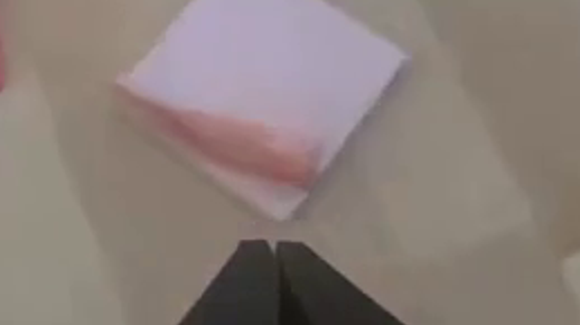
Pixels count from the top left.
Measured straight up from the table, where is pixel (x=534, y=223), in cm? 0.0 centimeters
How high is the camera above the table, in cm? 25.8 centimeters
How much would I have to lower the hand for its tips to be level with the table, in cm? 14.7 centimeters
